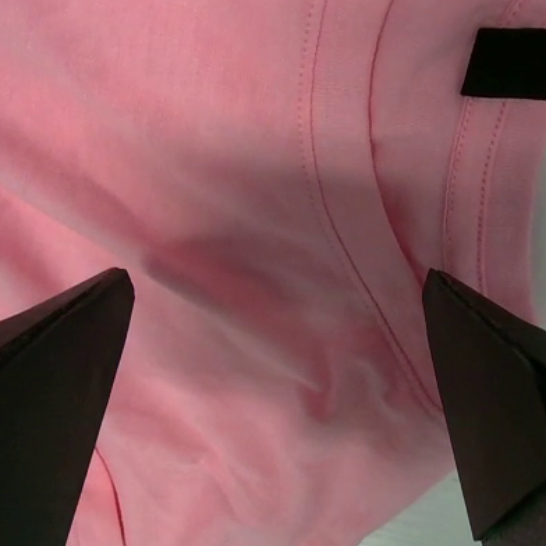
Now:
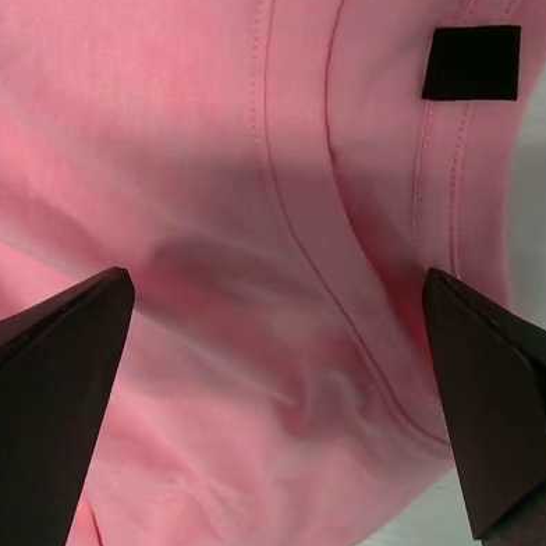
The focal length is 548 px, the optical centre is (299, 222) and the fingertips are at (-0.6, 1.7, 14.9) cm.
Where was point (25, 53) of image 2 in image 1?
[87, 37]
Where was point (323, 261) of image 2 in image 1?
[357, 250]
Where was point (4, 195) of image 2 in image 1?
[56, 172]
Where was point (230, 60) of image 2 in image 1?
[281, 52]
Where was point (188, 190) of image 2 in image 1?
[231, 176]
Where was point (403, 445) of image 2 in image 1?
[427, 429]
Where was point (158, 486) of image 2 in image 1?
[180, 466]
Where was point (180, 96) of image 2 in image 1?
[231, 84]
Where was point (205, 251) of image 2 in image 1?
[243, 236]
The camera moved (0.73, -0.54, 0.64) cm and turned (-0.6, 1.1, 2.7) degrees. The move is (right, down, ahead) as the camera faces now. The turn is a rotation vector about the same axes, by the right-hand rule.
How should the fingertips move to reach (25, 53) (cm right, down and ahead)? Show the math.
Same point in image 1: (87, 37)
Lens distortion: small
With the camera's turn undone = (87, 37) rotated by (0.6, -1.1, -2.7) degrees = (65, 40)
Parallax in x = 65 − 25 = 40 px
Pixels from centre = 65 − 299 = -234 px
Depth = (focal length × move right − pixels from centre × move ahead) ÷ parallax = (548 × 0.73 − (-234) × 0.64) ÷ 40 = (400.04 − (-149.76)) ÷ 40 = 549.8 ÷ 40 = 13.7 cm
Right of the camera = (x − centre x) × depth ÷ focal length = (25 − 299) × 13.7 ÷ 548 = -6.8 cm
Down from the camera = (y − centre y) × depth ÷ focal length = (53 − 222) × 13.7 ÷ 548 = -4.2 cm
Offset = (right, down, depth) − fingertips = (-6.8, -4.2, 13.7) − (-0.6, 1.7, 14.9) = (-6.2, -5.9, -1.2) cm
Between the fingers? no
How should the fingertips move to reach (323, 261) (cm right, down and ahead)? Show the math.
Same point in image 1: (357, 250)
Lens distortion: small
With the camera's turn undone = (357, 250) rotated by (0.6, -1.1, -2.7) degrees = (347, 242)
Parallax in x = 347 − 323 = 24 px
Pixels from centre = 347 − 299 = 48 px
Depth = (focal length × move right − pixels from centre × move ahead) ÷ parallax = (548 × 0.73 − 48 × 0.64) ÷ 24 = (400.04 − 30.72) ÷ 24 = 369.32 ÷ 24 = 15.4 cm
Right of the camera = (x − centre x) × depth ÷ focal length = (323 − 299) × 15.4 ÷ 548 = 0.7 cm
Down from the camera = (y − centre y) × depth ÷ focal length = (261 − 222) × 15.4 ÷ 548 = 1.1 cm
Offset = (right, down, depth) − fingertips = (0.7, 1.1, 15.4) − (-0.6, 1.7, 14.9) = (1.3, -0.6, 0.5) cm
Between the fingers? maybe
